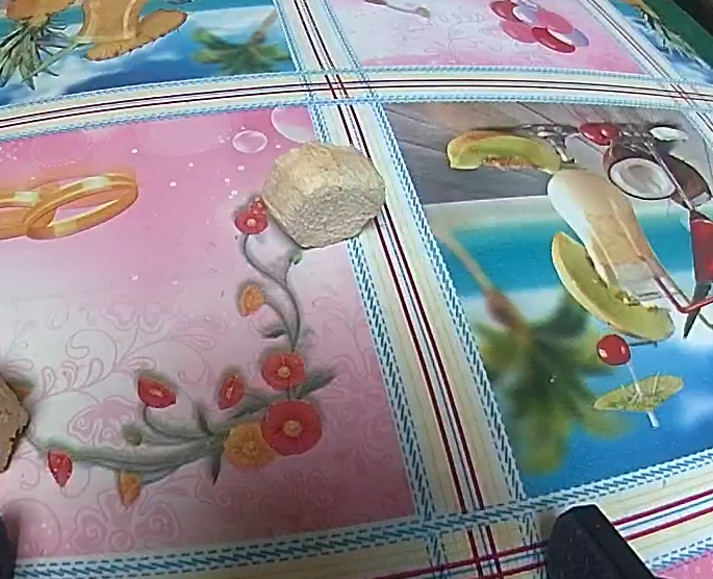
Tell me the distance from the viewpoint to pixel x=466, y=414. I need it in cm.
13.1 centimetres
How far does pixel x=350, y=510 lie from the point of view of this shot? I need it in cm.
11.5 centimetres
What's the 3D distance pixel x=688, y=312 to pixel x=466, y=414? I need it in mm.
74 millimetres
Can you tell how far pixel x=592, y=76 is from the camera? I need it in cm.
22.8 centimetres
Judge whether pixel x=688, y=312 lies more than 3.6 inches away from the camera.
Yes
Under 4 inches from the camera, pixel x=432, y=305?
No
